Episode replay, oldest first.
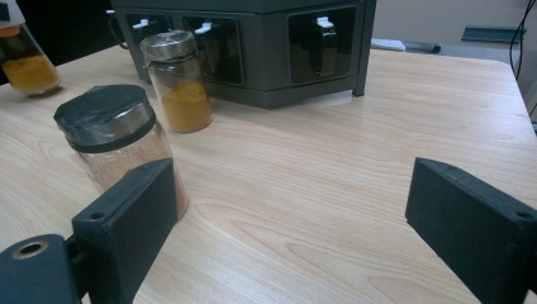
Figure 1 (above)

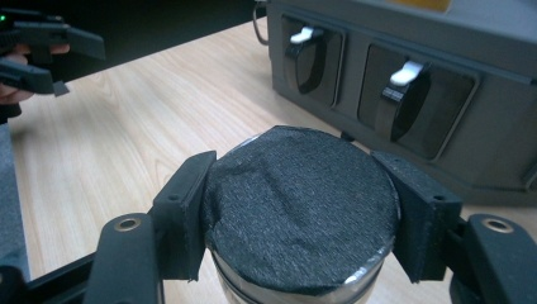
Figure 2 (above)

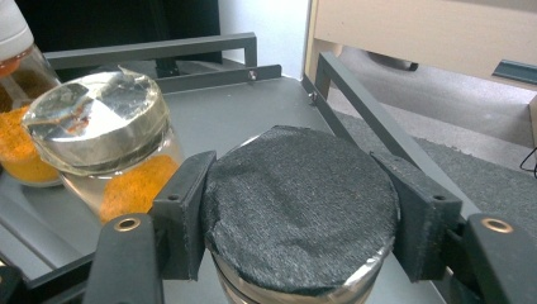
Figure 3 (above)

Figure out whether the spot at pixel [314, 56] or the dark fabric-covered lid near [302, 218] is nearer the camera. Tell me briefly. Closer: the dark fabric-covered lid near [302, 218]
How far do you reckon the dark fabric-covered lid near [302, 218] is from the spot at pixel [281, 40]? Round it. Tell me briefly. Looks like 75 in.
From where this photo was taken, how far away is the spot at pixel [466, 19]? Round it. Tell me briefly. Roughly 46 in from the viewpoint.
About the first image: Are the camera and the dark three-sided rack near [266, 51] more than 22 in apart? no
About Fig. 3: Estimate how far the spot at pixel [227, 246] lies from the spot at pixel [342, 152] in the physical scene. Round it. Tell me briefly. Approximately 2 in.
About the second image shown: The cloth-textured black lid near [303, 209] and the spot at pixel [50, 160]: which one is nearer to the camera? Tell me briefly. Going with the cloth-textured black lid near [303, 209].
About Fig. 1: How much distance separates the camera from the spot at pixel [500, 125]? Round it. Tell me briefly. Depth: 13 in.
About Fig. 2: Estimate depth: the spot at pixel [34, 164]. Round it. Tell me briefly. I'd estimate 13 in.
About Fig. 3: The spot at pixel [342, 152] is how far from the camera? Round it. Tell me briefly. The depth is 4 in.
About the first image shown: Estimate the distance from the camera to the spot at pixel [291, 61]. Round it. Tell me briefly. Its depth is about 13 in.
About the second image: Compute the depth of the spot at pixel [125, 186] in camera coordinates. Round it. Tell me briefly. Roughly 12 in.
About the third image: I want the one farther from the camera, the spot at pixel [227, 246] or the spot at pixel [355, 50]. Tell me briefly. I think the spot at pixel [355, 50].
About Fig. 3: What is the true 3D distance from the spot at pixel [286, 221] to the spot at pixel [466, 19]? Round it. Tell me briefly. approx 59 in
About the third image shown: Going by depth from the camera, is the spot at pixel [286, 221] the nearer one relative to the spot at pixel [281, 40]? yes
